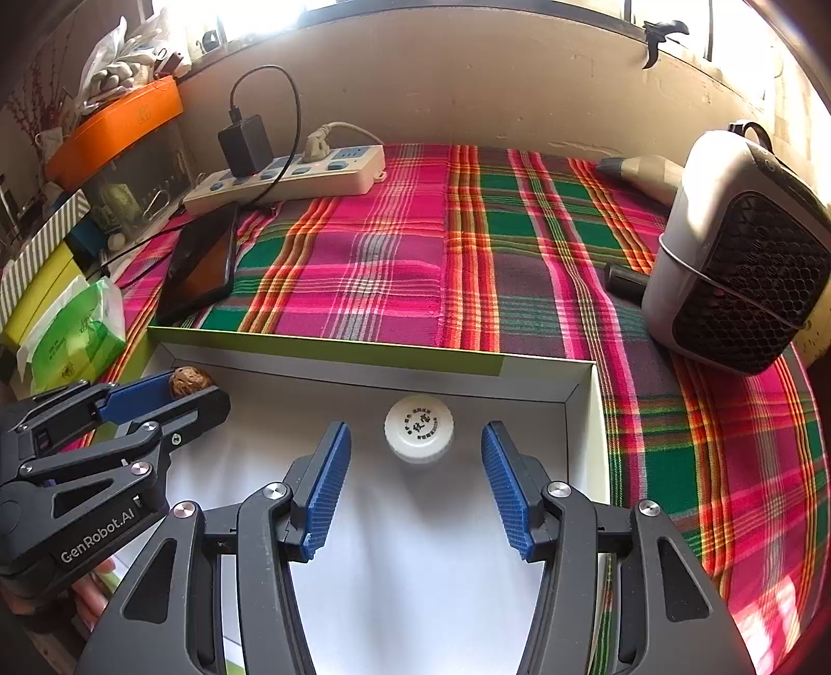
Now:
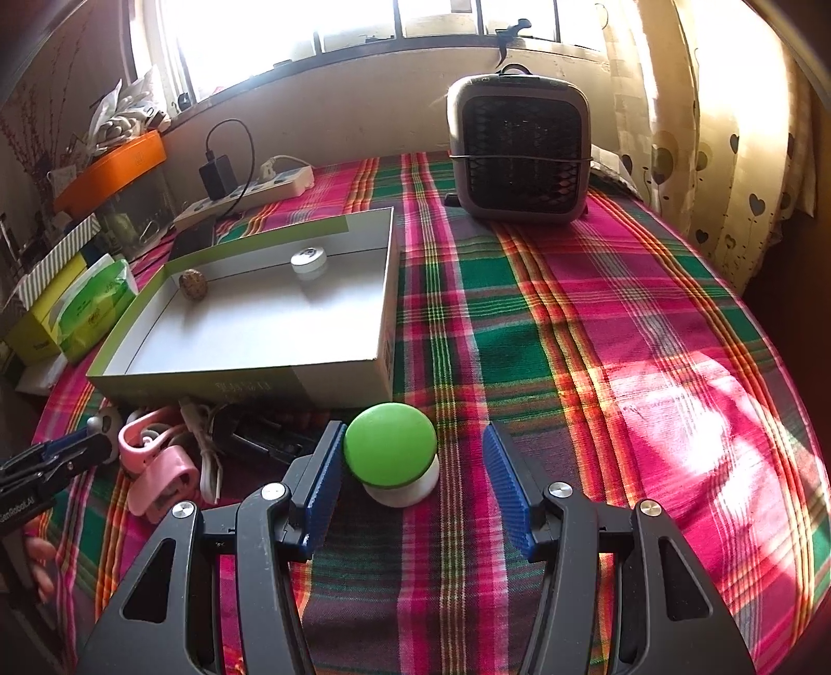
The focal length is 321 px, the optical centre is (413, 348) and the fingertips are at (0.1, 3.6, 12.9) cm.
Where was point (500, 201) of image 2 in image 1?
[705, 347]
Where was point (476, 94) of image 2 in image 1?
[750, 183]
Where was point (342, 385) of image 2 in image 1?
out of view
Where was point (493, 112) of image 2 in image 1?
[758, 224]
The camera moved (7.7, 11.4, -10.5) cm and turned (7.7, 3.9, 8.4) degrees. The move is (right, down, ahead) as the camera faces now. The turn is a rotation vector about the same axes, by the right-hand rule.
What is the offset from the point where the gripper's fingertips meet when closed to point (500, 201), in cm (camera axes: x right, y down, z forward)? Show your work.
Match in image 1: (705, 347)
Lens distortion: too large to triangulate
Depth by eye ≈ 23.7 cm
Right of the camera ≈ 7.2 cm
Down from the camera ≈ -12.1 cm
From the fingertips = (right, down, depth) − fingertips = (7.2, -12.1, 23.7) − (0.1, 3.6, 12.9) = (7.1, -15.7, 10.8) cm
Between the fingers? no
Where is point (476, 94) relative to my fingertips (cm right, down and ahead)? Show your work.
Match in image 1: (750, 183)
Lens distortion: too large to triangulate
Depth by eye ≈ 17.9 cm
Right of the camera ≈ 4.7 cm
Down from the camera ≈ -18.9 cm
From the fingertips = (right, down, depth) − fingertips = (4.7, -18.9, 17.9) − (0.1, 3.6, 12.9) = (4.6, -22.5, 5.0) cm
Between the fingers? no
